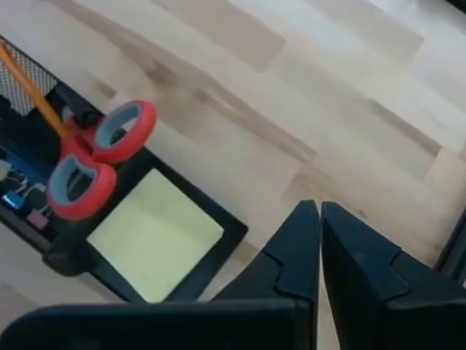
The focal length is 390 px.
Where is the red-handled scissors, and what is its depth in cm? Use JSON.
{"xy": [94, 150], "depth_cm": 21.8}
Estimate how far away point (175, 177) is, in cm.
33.4
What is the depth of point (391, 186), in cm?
36.7
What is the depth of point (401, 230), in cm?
36.0
